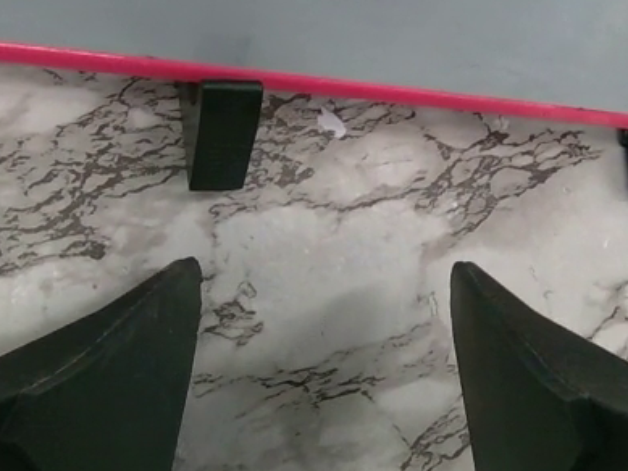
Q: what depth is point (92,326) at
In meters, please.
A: roughly 0.104 m
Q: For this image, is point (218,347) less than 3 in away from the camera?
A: no
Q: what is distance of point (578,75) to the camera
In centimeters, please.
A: roughly 15.5 cm
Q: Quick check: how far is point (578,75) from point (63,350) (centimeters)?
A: roughly 13.3 cm
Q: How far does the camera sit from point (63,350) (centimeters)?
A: roughly 9.4 cm
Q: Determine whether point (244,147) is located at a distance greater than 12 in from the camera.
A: no
